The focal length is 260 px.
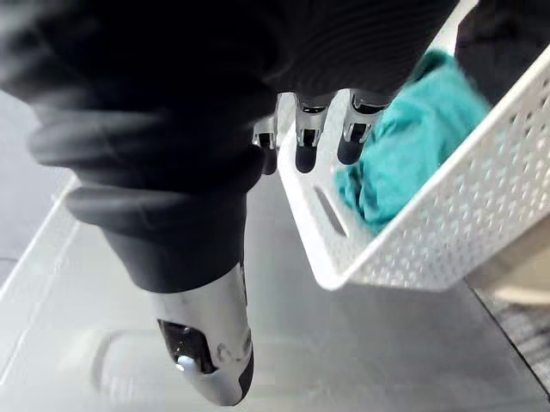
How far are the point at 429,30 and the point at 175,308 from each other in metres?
0.095

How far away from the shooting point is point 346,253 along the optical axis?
0.875 feet

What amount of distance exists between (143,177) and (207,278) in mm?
29

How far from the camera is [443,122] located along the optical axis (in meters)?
0.223

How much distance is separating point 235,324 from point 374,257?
0.387 feet

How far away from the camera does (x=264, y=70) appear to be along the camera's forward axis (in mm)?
52

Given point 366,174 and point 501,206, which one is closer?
point 501,206

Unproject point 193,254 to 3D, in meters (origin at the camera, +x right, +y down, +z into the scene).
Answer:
(-0.017, 0.009, 0.060)

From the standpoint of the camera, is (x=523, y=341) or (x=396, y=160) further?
(x=523, y=341)

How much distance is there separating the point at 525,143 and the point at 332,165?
238mm

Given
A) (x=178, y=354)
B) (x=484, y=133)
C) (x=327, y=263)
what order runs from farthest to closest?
(x=327, y=263) > (x=484, y=133) > (x=178, y=354)

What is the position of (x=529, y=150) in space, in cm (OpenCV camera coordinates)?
(13.1, -3.2, 12.9)

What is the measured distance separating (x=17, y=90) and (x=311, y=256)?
247 millimetres

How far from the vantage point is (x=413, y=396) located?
0.315m

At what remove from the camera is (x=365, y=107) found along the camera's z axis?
4.97 inches

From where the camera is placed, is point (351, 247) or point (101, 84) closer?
point (101, 84)

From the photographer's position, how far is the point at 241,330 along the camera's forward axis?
8.2cm

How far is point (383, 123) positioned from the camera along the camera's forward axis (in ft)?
0.880

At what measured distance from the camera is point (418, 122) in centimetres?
23.8

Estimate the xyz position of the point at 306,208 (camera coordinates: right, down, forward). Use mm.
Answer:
(45, -9, 307)

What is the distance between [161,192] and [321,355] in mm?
312

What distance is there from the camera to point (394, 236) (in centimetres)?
15.5

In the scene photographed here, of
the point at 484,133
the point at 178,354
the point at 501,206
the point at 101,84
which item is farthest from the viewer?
the point at 501,206
